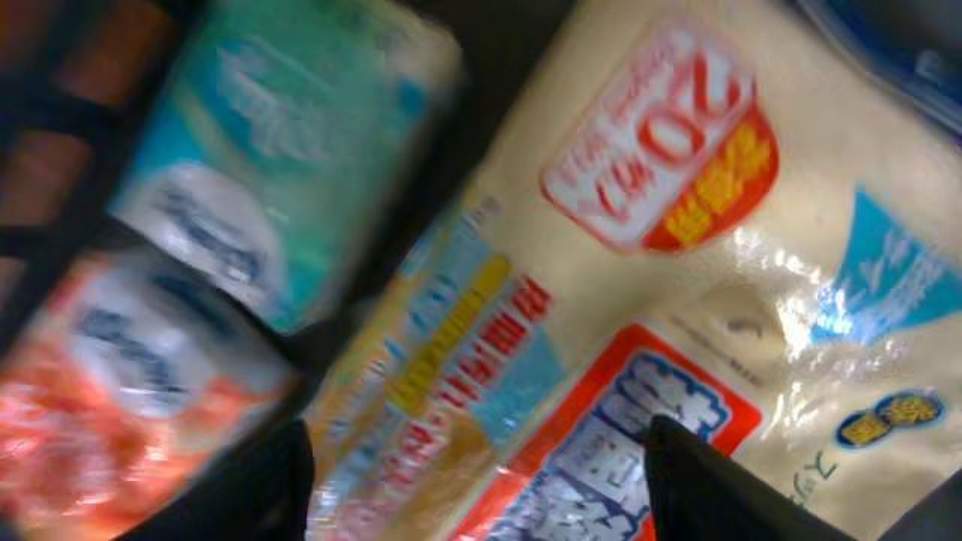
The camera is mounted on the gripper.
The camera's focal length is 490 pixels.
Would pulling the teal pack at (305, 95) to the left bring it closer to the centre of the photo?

No.

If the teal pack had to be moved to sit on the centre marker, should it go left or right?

Right.

